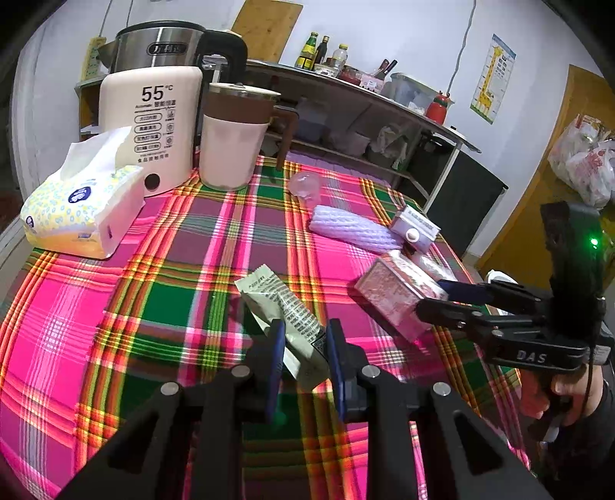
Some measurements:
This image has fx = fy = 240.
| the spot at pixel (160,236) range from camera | 194 millimeters |
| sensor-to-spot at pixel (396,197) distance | 434 millimeters |
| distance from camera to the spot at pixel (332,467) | 101 millimeters |
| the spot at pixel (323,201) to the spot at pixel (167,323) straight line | 261 millimeters |
